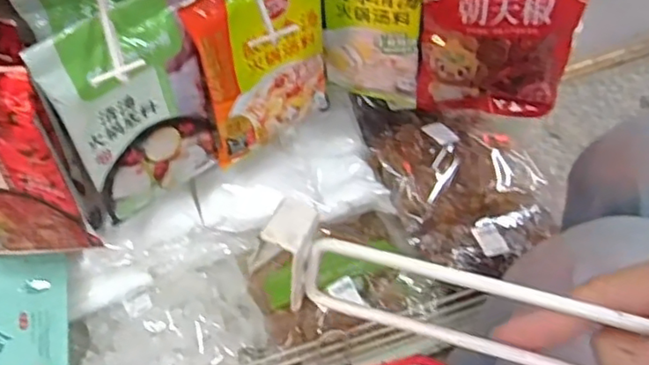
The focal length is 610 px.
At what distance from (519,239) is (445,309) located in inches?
5.15

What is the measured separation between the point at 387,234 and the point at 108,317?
1.145 feet

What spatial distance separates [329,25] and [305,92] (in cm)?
8.5

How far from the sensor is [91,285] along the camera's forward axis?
0.731 m

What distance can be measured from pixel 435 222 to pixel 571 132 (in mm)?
495

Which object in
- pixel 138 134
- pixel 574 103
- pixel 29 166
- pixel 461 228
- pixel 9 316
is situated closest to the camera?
pixel 29 166

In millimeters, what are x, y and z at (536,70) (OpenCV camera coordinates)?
(225, -120, 670)

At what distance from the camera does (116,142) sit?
578 millimetres

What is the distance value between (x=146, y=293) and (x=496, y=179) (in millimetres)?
447

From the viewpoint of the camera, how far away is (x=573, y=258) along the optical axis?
449 millimetres

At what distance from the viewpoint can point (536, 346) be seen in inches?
10.56

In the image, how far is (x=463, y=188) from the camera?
2.585 feet

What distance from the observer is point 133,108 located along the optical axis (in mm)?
572

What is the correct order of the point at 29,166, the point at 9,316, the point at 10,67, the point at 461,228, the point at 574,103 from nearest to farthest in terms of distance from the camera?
1. the point at 10,67
2. the point at 29,166
3. the point at 9,316
4. the point at 461,228
5. the point at 574,103

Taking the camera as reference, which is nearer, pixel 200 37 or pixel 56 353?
pixel 200 37

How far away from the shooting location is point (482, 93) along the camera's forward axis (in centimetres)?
70.1

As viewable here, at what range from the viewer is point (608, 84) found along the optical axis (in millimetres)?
1219

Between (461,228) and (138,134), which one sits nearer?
(138,134)

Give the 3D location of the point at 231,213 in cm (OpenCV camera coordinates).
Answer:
(-11.4, 3.7, 74.1)

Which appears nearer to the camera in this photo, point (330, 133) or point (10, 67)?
point (10, 67)

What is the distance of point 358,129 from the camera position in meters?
0.866

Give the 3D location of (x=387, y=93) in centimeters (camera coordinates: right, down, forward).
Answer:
(7.5, -11.0, 75.9)

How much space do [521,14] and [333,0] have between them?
197 mm
